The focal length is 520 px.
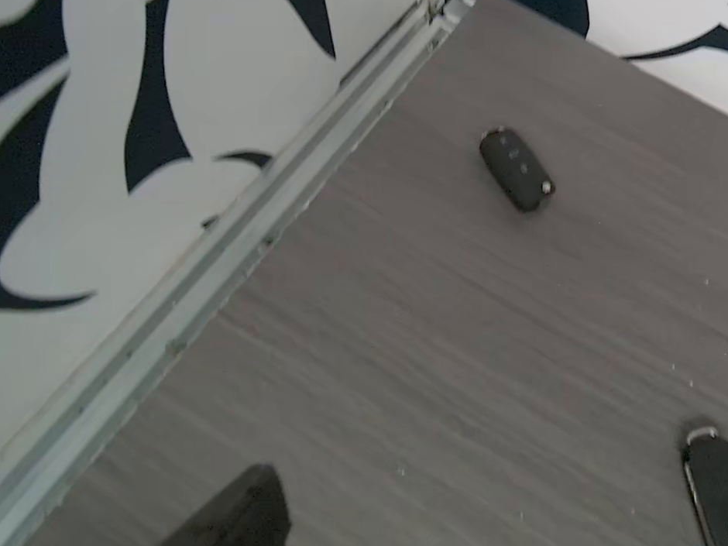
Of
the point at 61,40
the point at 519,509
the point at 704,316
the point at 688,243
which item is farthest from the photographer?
the point at 688,243

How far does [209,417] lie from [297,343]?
0.058 meters

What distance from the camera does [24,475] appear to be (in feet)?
1.148

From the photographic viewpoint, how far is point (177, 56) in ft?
1.094

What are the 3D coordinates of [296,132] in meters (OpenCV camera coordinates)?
(-0.049, -0.105, 0.430)

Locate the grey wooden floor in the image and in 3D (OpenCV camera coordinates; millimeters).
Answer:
(488, 332), at (84, 37, 344)

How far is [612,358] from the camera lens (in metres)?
0.327

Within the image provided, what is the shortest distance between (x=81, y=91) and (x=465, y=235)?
9.03 inches

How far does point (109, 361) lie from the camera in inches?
14.47

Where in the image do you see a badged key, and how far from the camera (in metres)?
[726, 509], 0.271 metres

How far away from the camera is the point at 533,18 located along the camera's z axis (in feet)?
1.536

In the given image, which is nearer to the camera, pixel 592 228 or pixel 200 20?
pixel 200 20

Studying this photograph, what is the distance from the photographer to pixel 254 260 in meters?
0.386

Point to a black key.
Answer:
(515,169)

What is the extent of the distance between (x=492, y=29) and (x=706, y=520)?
409 millimetres

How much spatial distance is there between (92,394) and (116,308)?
51mm

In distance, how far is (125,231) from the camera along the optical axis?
37.4cm

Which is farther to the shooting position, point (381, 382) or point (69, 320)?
point (69, 320)

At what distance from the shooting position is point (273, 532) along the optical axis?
109 millimetres

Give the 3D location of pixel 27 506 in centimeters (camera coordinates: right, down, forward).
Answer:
(-16.1, 10.7, 34.3)
